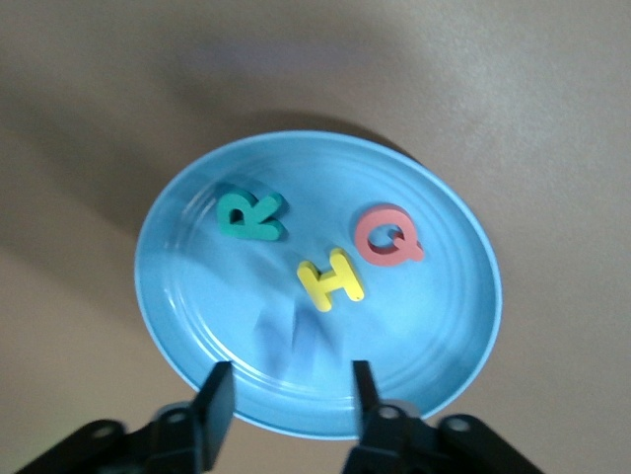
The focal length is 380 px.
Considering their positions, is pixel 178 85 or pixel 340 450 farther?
pixel 340 450

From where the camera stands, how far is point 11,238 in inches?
9.44

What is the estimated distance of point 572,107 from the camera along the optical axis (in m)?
0.169

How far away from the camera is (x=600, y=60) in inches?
6.30

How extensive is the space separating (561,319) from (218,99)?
221 millimetres

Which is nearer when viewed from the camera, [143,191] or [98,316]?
[143,191]

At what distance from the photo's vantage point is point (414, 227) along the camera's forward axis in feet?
0.636

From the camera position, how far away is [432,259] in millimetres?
201

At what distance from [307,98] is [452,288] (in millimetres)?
124

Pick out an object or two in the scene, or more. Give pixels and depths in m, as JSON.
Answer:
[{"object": "round sky-blue plate", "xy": [177, 326], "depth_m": 0.236}]

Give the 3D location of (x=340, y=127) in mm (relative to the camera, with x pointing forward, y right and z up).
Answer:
(185, 11, 54)

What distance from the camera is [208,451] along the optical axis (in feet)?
0.391

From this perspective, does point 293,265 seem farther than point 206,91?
Yes

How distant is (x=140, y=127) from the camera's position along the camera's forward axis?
0.198 m

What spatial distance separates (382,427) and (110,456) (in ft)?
0.243

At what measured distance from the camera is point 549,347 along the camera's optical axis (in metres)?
0.223

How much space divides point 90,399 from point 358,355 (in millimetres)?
220

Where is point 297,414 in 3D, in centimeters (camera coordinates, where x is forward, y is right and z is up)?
(25.2, -1.4, -11.6)
